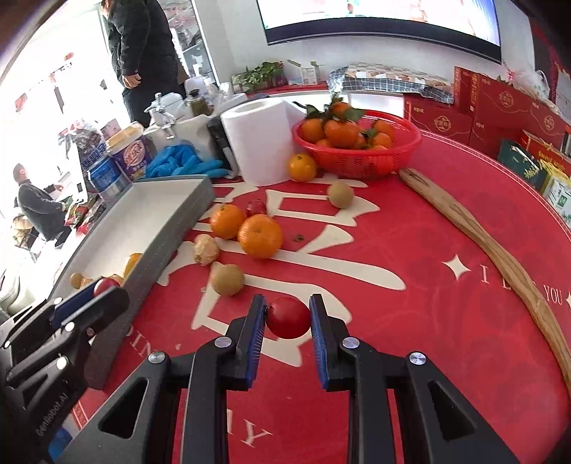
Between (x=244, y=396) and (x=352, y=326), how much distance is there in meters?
0.09

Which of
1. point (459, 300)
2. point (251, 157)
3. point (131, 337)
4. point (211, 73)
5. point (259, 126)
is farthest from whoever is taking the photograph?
point (211, 73)

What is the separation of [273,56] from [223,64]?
464 mm

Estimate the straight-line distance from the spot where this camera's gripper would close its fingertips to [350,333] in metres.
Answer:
0.05

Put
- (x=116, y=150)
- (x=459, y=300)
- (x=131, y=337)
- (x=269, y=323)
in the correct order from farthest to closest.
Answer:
(x=116, y=150), (x=131, y=337), (x=459, y=300), (x=269, y=323)

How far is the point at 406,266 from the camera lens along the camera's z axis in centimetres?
16.3

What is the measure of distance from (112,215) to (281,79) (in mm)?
1792

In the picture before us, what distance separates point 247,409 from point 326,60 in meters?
1.97

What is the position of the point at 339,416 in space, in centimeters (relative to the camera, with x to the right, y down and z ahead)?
(3.3, 10.7, 10.4)

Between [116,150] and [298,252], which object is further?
[116,150]

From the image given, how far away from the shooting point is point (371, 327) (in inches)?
5.49

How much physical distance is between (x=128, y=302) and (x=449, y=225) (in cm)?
28.3

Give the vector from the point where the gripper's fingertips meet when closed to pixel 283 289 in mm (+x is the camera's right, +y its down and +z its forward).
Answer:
(-4, -1, 45)

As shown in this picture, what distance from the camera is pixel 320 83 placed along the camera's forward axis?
1.35m

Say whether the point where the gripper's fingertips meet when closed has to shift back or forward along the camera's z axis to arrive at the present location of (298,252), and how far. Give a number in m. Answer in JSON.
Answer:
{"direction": "forward", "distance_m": 0.067}

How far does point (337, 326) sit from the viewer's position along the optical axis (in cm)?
9.2

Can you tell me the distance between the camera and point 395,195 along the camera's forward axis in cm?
22.0

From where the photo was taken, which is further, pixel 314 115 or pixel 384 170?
pixel 314 115

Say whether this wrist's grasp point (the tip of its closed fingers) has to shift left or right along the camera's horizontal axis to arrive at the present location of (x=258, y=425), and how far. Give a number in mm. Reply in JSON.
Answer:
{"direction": "left", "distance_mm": 20}

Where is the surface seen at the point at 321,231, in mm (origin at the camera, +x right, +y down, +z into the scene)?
(32, -13, 207)

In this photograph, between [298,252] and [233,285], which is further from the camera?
[298,252]

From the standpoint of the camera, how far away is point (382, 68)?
3.491ft

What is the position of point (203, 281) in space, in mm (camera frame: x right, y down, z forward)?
(-78, 35, 195)

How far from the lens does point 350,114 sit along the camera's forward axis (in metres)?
0.23

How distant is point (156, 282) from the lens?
0.21 m

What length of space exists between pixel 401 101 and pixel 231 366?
63.14 inches

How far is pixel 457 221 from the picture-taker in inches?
6.75
